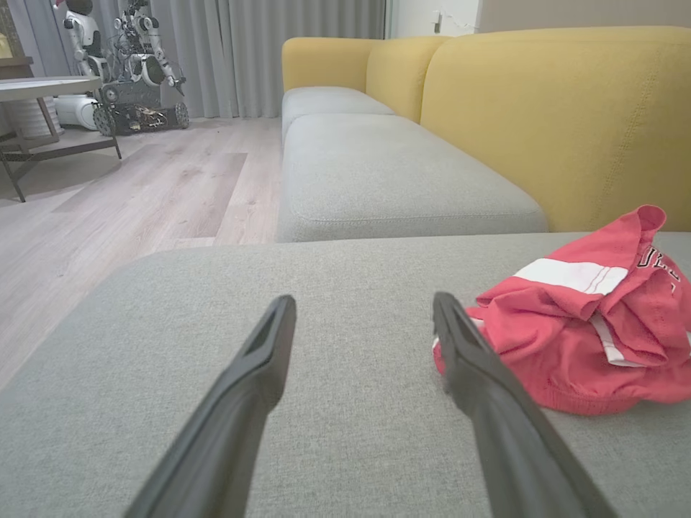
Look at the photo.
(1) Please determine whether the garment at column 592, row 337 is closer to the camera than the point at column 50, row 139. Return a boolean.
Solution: True
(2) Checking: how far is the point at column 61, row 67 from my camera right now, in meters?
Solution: I'd say 3.086 meters.
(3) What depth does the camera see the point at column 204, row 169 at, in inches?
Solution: Depth: 79.8 inches.
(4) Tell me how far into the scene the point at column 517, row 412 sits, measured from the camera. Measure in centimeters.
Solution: Its depth is about 6.3 centimeters.
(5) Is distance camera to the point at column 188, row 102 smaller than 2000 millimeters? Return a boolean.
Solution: False
